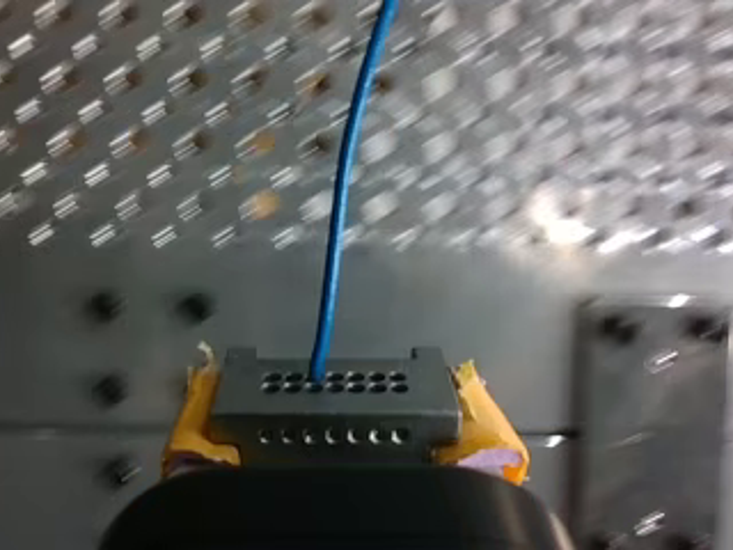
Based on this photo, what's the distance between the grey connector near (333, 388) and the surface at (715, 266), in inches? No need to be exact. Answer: 7
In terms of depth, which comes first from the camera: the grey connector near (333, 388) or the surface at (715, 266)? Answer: grey connector near (333, 388)
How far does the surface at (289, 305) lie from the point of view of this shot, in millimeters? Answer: 230
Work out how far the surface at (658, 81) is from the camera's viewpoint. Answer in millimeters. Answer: 227
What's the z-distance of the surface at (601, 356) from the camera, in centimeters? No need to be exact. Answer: 23
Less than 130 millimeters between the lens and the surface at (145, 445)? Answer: no
